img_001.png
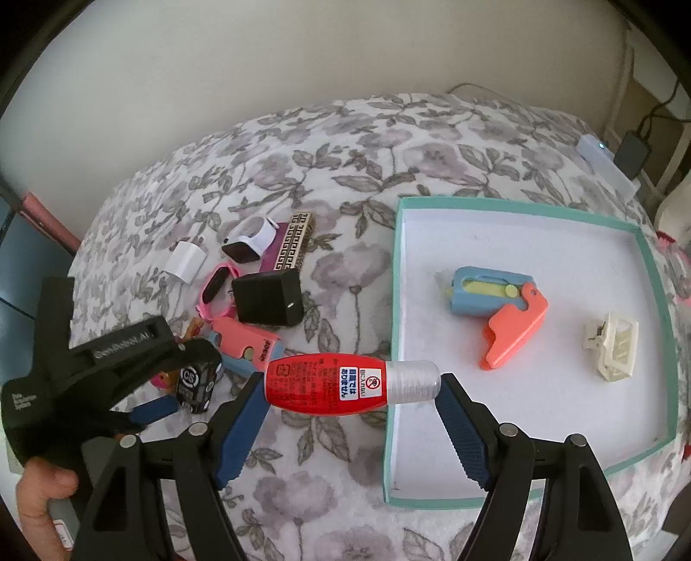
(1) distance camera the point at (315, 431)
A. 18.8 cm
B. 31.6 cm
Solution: A
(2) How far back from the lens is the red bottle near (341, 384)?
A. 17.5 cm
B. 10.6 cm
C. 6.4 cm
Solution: B
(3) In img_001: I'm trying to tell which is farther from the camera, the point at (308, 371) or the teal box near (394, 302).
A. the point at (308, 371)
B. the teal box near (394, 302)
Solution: B
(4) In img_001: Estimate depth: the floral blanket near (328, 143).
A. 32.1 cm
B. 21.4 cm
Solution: A
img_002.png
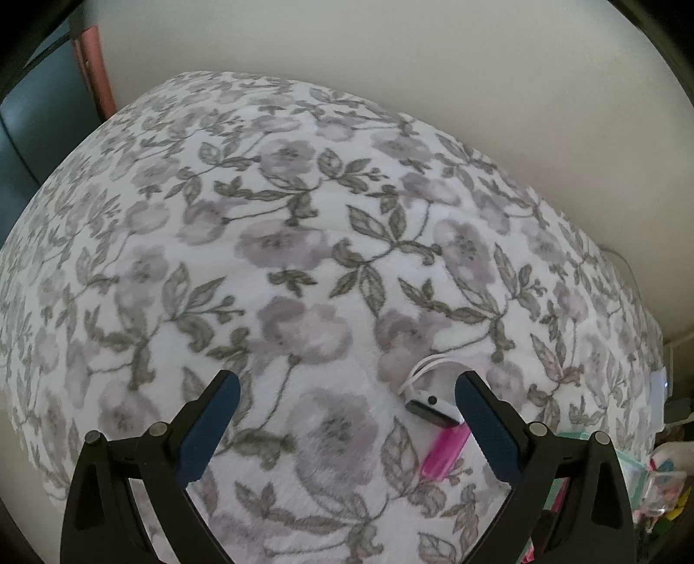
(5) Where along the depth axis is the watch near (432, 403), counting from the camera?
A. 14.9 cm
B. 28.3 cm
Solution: A
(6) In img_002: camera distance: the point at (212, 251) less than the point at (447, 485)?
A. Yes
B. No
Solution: B
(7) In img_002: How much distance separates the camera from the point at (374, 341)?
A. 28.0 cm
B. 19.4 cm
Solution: B
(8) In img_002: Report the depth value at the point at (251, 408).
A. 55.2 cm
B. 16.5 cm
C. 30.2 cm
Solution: B
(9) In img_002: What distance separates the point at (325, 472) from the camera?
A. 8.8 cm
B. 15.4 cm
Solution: B
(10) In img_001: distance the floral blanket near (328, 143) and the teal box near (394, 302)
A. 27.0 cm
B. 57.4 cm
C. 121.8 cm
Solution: A
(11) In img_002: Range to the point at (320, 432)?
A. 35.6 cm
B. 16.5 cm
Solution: B
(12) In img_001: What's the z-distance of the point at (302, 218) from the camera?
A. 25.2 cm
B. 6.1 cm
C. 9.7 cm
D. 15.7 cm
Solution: A
